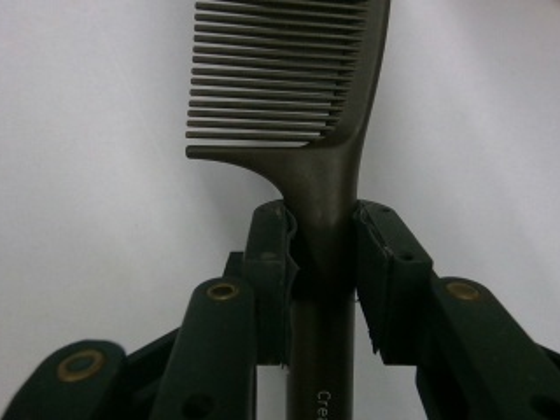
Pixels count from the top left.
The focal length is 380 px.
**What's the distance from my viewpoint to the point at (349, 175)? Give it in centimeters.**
9.5 cm

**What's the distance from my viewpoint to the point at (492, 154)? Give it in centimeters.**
14.5 cm

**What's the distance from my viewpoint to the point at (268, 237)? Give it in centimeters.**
8.2 cm

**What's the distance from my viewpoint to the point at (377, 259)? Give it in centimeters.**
7.9 cm

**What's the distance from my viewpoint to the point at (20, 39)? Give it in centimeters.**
13.1 cm

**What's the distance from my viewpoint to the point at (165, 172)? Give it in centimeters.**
13.2 cm

